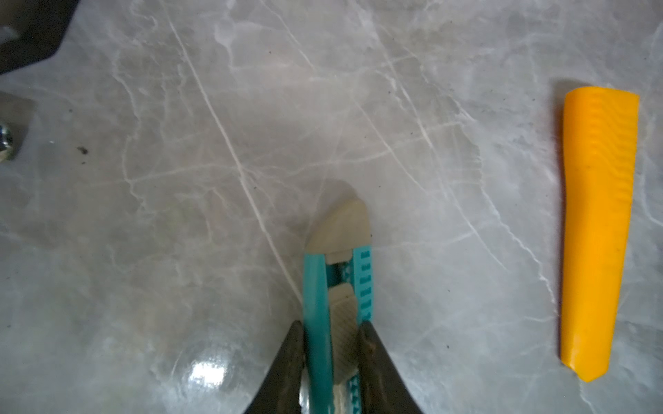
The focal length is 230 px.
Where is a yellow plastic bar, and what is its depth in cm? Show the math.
Position in the image: (599, 109)
Opposite edges: (587, 381), (602, 88)
Apparent span = sqrt((602 - 587)^2 + (381 - 88)^2) = 293 px
Real span ≈ 14.0 cm
Distance from the camera = focal length * real span / apparent span = 230 * 14.0 / 293 = 11.0 cm
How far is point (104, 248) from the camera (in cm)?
10.1
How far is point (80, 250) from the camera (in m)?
0.10
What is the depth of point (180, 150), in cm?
10.8
